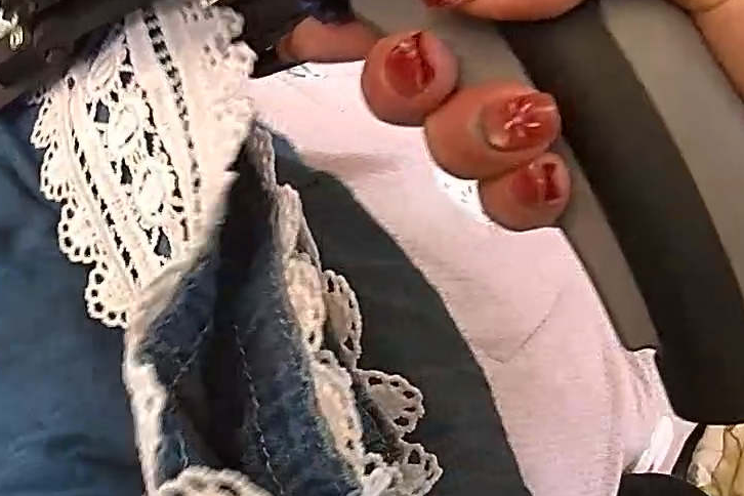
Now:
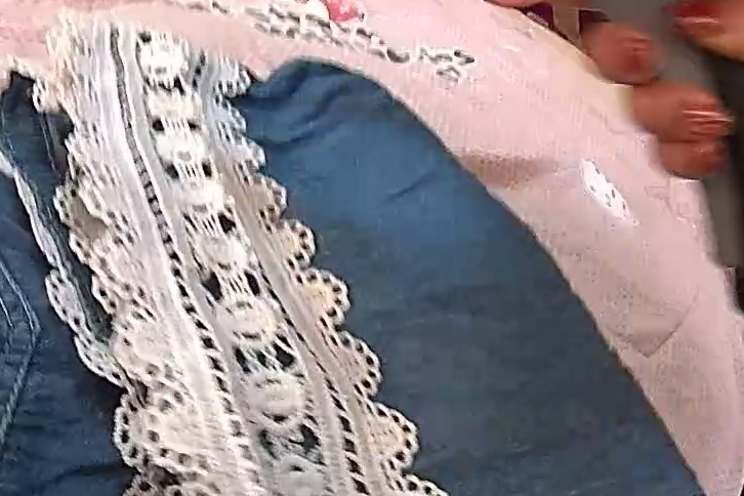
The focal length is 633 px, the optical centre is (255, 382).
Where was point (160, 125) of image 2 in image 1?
moved
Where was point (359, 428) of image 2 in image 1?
moved
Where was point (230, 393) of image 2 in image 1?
moved
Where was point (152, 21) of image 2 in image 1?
out of view
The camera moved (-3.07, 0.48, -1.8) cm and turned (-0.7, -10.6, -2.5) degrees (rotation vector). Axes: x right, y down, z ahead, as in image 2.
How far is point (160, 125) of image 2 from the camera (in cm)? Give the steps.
Same point in image 1: it moved, so can't triangulate
Depth by eye: about 16.4 cm
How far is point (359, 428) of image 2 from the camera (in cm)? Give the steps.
Same point in image 1: it moved, so can't triangulate
Depth by eye: about 13.7 cm
